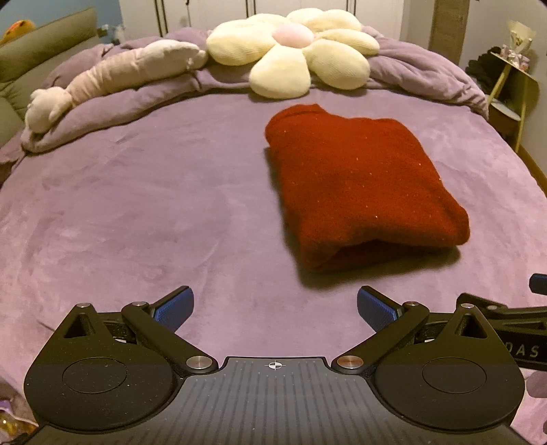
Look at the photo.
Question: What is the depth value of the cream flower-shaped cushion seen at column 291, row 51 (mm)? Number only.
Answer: 592

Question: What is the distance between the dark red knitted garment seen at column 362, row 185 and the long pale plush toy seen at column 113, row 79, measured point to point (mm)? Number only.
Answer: 761

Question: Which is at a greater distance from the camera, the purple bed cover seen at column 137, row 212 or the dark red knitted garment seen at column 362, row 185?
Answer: purple bed cover

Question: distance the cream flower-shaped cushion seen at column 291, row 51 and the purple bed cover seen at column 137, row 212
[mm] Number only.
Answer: 580

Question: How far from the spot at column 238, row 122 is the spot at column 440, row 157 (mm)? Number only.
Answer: 431

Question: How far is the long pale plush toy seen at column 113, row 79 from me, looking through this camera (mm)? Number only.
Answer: 558

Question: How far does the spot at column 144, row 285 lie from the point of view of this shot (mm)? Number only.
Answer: 273

